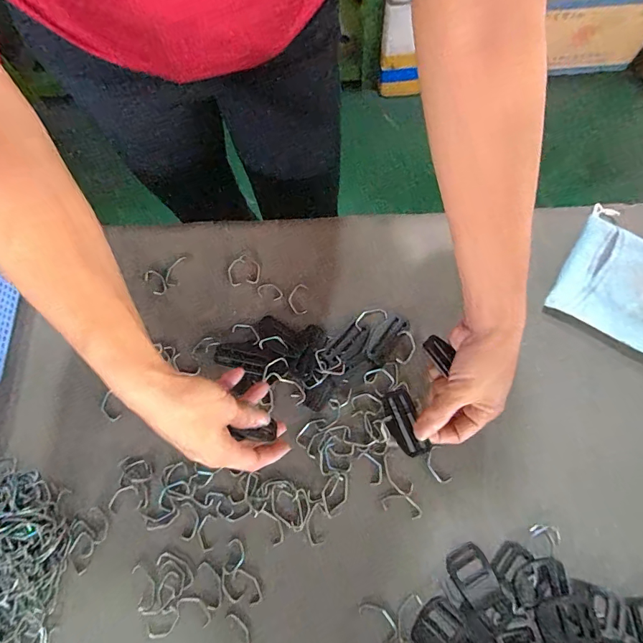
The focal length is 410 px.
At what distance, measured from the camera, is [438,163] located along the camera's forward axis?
12.08 inches

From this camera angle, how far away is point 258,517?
39.1 centimetres

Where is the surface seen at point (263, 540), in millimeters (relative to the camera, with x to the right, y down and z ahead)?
(-55, 208, 386)

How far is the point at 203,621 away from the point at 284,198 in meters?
0.481

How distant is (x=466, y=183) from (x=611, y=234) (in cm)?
24.3

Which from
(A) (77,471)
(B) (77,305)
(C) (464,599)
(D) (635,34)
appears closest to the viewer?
(B) (77,305)

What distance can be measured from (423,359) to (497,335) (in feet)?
0.359

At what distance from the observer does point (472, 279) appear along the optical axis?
324mm

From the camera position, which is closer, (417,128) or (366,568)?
(366,568)

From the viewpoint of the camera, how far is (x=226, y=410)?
31.2cm

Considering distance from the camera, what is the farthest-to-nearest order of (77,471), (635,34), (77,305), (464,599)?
(635,34) → (77,471) → (464,599) → (77,305)

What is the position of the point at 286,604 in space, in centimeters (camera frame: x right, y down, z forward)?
(-3.2, 25.7, 37.0)

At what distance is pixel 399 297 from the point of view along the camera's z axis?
44.9 centimetres

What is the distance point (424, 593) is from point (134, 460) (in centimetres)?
30.5

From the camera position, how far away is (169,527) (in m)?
0.392

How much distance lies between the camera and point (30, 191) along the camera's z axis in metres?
0.256

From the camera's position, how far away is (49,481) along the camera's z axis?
1.338 feet

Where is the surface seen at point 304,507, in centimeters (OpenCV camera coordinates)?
(-1.6, 17.8, 39.2)

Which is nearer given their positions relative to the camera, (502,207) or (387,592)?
(502,207)

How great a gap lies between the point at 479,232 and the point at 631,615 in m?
0.362

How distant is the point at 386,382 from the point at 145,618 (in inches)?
12.29

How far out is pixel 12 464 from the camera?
1.357 feet

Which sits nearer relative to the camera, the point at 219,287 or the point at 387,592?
the point at 387,592
